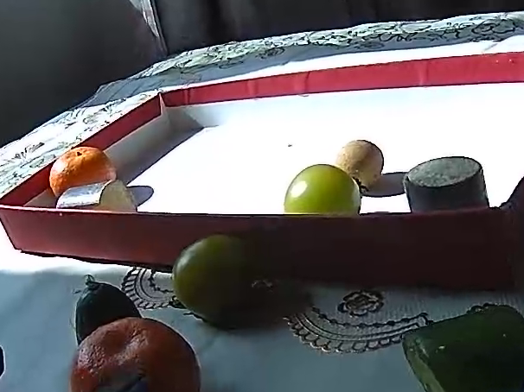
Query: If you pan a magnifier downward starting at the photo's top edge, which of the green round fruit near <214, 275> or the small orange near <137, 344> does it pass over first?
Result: The green round fruit
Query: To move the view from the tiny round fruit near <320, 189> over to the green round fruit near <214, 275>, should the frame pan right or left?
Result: Left
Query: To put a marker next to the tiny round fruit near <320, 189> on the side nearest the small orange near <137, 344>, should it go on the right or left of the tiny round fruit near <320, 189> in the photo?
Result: Left
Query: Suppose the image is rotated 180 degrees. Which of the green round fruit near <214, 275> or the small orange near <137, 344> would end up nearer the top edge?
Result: The small orange
